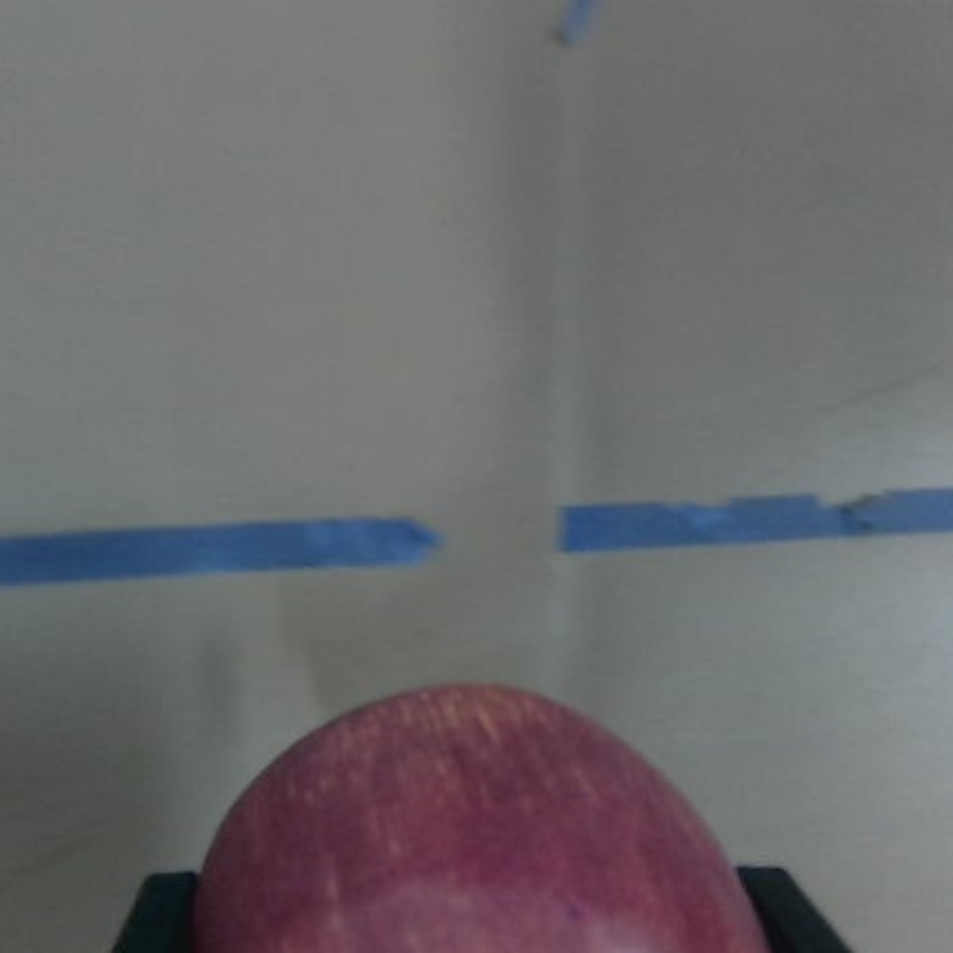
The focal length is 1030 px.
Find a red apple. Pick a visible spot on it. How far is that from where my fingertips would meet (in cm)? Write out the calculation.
Where the fingertips would meet: at (461, 906), depth ≈ 16.0 cm
Red apple: at (460, 878), depth ≈ 12.1 cm
Ahead = object depth - fingertip depth = 12.1 - 16.0 = -3.9 cm
Right of the fingertips ≈ -0.3 cm
Down from the fingertips ≈ -1.7 cm
Straight-line distance = √(ahead² + right² + down²) = √((-3.9)² + (-0.3)² + (-1.7)²) = 4.3 cm
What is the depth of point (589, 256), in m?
0.21
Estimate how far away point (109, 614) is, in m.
0.20
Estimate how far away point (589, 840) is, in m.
0.13
